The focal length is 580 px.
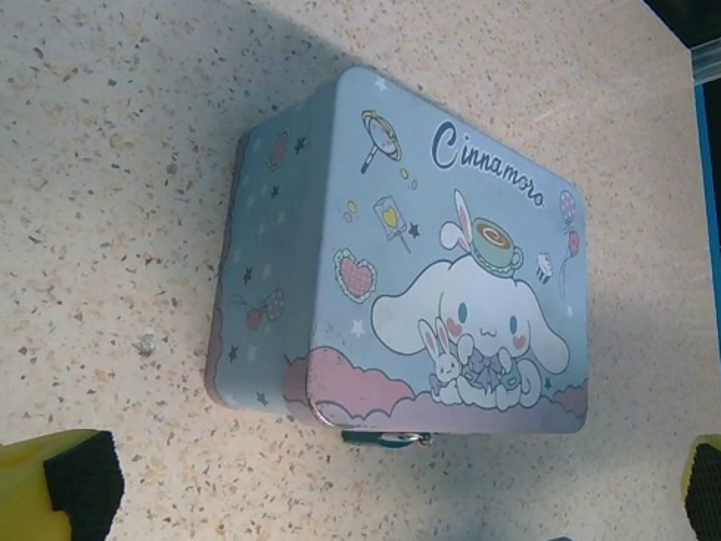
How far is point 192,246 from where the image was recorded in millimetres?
239

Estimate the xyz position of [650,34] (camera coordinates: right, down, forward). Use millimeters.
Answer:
(331, -269, 625)

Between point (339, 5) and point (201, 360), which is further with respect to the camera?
point (339, 5)

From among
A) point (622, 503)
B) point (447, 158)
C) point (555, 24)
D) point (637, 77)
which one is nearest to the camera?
point (447, 158)

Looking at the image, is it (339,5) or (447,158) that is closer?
(447,158)

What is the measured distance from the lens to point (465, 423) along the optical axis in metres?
0.223

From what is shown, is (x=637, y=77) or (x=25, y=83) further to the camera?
(x=637, y=77)

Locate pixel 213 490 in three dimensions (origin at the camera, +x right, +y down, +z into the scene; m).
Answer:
(-0.058, 0.087, 0.232)

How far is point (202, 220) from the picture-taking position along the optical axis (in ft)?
0.799

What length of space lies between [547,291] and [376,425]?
12.2cm

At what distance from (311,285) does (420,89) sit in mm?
203

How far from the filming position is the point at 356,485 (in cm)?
27.9

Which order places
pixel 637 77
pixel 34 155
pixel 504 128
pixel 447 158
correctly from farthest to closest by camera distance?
pixel 637 77 → pixel 504 128 → pixel 447 158 → pixel 34 155

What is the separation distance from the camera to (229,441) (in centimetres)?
23.9

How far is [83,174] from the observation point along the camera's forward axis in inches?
8.45

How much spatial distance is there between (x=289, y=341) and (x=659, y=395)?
0.451 meters

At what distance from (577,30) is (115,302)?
46.3 centimetres

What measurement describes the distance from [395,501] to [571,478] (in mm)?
172

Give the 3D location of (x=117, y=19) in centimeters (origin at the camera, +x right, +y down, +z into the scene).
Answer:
(-9.7, -10.0, 22.9)

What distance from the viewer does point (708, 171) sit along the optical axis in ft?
2.352

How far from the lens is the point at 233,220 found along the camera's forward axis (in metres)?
0.245

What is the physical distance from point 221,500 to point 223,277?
89 millimetres

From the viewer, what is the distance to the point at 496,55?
407 mm
